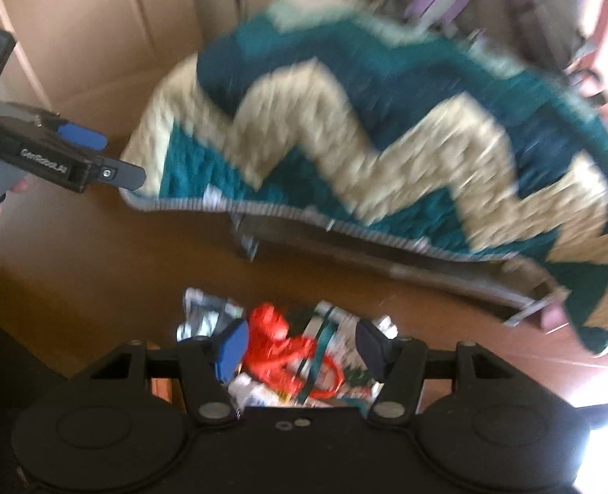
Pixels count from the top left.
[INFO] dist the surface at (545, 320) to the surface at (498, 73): 499mm.
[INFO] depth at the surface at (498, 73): 265mm.
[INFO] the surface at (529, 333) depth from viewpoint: 468mm.
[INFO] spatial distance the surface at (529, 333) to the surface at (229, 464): 663mm.
